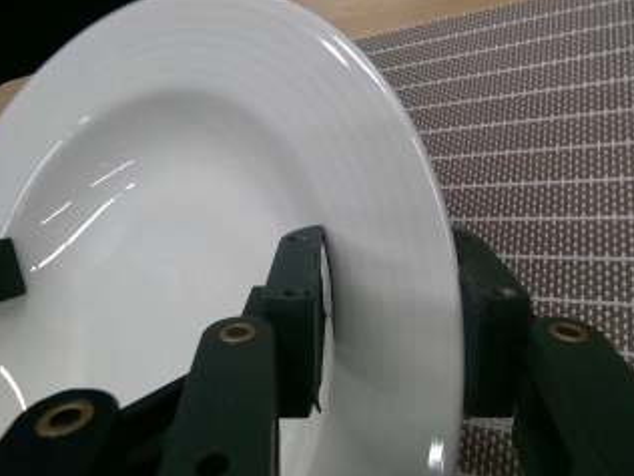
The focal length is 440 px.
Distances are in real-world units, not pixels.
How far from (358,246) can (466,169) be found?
0.263 ft

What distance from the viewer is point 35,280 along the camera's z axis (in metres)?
0.175

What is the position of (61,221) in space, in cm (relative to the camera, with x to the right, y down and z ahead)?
(-9.9, -0.6, 17.4)

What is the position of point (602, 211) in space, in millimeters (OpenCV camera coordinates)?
(83, -8, 121)

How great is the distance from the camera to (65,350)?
0.170 m

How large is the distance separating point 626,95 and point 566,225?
0.050 meters

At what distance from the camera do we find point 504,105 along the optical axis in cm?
15.4

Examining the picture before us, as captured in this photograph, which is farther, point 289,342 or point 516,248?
point 516,248

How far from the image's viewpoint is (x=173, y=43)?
13.0cm

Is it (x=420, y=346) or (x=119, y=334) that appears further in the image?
(x=119, y=334)

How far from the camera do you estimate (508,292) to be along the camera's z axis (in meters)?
0.069

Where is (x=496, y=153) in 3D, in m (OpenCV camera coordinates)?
(0.062, -0.029, 0.146)

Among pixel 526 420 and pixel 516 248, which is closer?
pixel 526 420

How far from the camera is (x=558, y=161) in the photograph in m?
0.134

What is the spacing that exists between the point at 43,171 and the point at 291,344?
14.5cm

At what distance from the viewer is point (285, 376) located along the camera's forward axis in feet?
0.237

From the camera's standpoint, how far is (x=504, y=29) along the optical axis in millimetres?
171

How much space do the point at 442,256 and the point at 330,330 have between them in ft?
0.091

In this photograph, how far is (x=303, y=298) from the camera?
7.0cm

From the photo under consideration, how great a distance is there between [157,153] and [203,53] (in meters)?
0.049

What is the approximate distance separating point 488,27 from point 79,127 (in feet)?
0.537

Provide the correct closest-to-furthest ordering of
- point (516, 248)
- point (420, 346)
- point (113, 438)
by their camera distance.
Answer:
point (113, 438), point (420, 346), point (516, 248)

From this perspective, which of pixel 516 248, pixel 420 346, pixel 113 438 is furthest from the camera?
pixel 516 248
